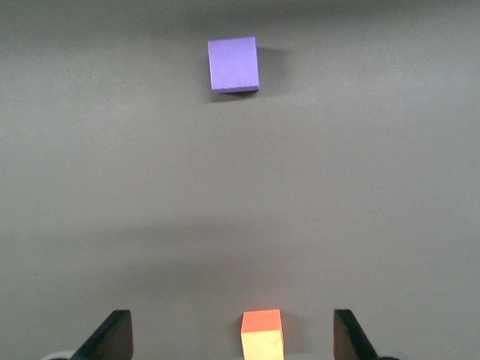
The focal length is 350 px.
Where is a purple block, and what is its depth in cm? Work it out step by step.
Pixel: (233, 64)
Edge pixels: (209, 70), (257, 65)
Size in the image = √((257 − 209)² + (70 − 65)²) = 48 px
Real size ≈ 6.4 cm
Distance = focal length × real size / size in the image = 350 × 6.4 / 48 = 46.7 cm
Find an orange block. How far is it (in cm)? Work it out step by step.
Pixel: (262, 339)
Edge pixels: (241, 340), (283, 337)
Size in the image = √((283 − 241)² + (340 − 337)²) = 42 px
Real size ≈ 6.4 cm
Distance = focal length × real size / size in the image = 350 × 6.4 / 42 = 53.3 cm
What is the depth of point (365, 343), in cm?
11.9
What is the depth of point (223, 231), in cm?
55.3
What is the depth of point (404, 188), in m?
0.519
